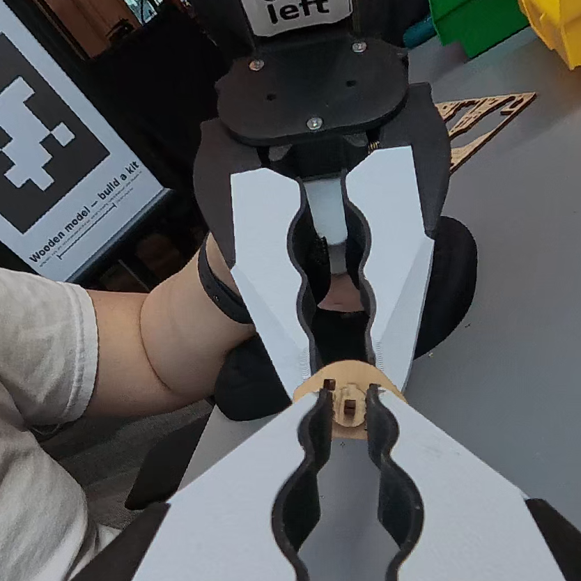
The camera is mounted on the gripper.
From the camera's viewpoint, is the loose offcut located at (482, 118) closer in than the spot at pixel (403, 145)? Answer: Nope.
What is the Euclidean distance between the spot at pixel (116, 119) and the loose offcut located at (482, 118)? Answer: 0.490 meters.
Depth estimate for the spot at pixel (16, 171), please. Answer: 0.774 meters.
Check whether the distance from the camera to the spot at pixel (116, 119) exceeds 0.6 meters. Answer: Yep.
